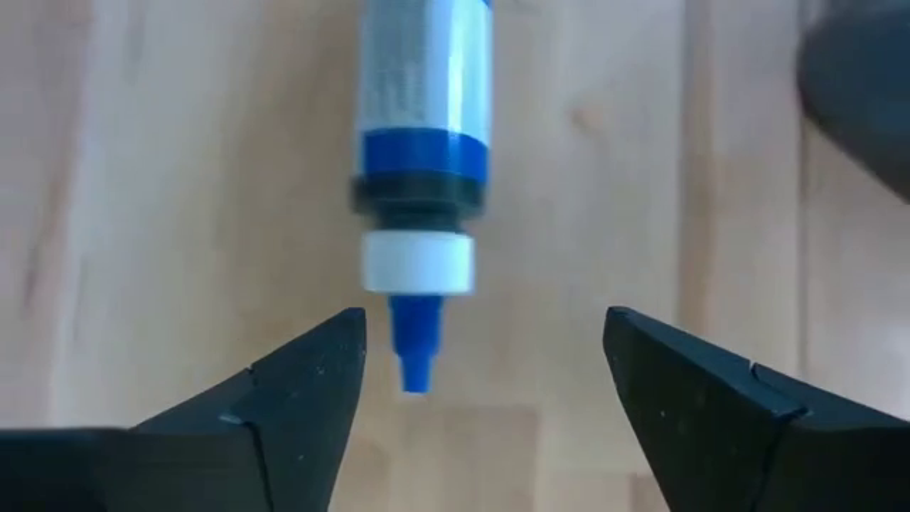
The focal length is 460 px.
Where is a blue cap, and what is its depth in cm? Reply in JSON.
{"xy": [415, 307], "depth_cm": 10.8}
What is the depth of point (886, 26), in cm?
13.5
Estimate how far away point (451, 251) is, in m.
0.108
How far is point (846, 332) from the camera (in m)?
0.153
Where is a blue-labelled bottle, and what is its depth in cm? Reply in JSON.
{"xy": [424, 36], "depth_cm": 10.6}
